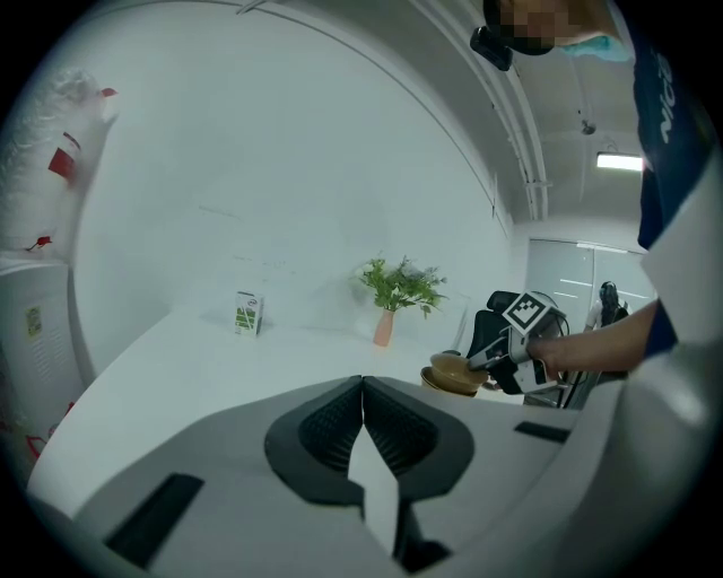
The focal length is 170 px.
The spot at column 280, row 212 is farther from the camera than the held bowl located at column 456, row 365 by 16.0 centimeters.
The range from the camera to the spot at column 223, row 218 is 38.1 centimeters.
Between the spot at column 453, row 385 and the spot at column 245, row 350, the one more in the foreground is the spot at column 453, row 385.
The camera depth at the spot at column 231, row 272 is 42.1 centimeters.
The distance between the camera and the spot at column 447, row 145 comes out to 90.2 centimeters.
